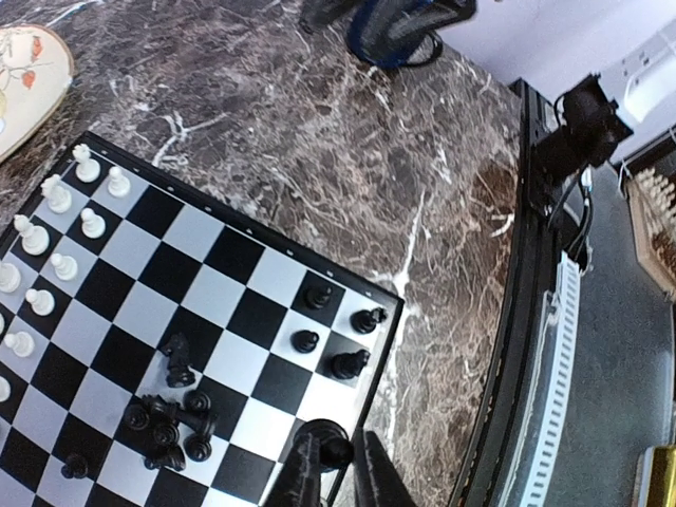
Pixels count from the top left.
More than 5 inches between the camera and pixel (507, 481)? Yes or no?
Yes
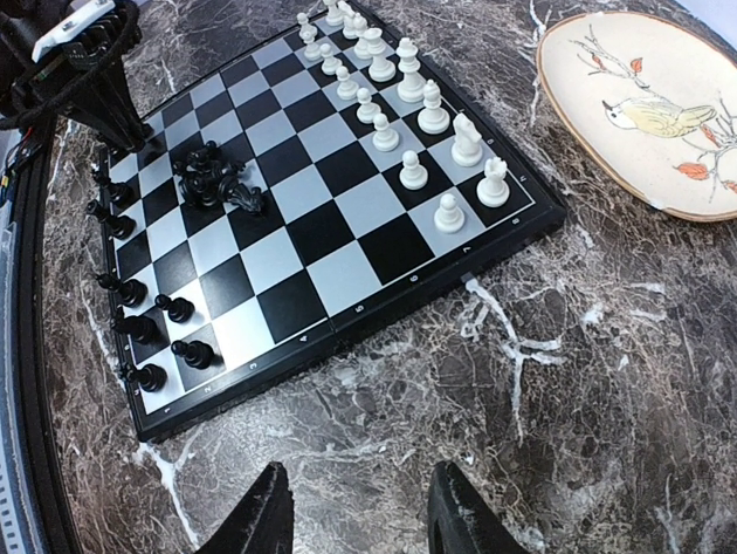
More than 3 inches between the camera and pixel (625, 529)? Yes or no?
Yes
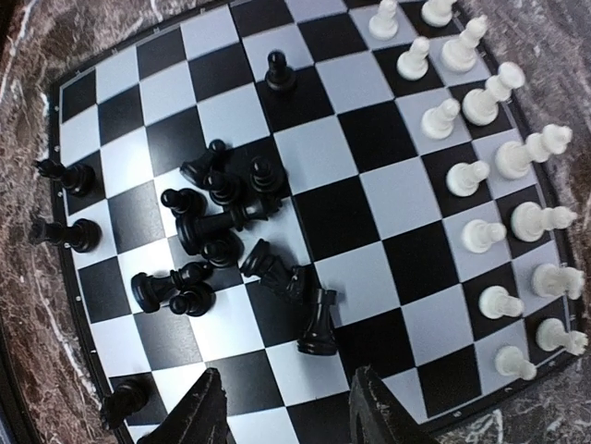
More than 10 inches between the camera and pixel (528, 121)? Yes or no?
No
